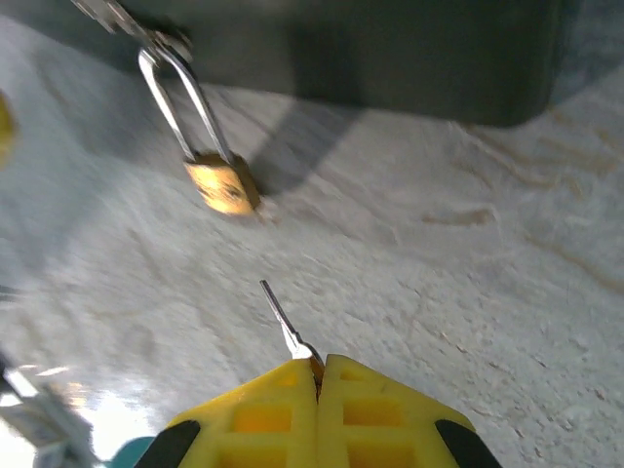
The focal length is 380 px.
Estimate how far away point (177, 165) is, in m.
0.20
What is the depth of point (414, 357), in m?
0.14
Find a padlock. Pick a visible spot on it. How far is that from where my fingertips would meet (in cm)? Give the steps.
Where the fingertips would meet: at (317, 378), depth ≈ 9.4 cm
Padlock: at (219, 173), depth ≈ 15.7 cm
Forward = object depth − fingertip depth = 15.7 − 9.4 = 6.3 cm
Right of the fingertips ≈ -4.0 cm
Down from the fingertips ≈ -6.1 cm
Total distance = √(forward² + right² + down²) = √(6.3² + (-4.0)² + (-6.1)²) = 9.6 cm
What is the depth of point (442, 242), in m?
0.14
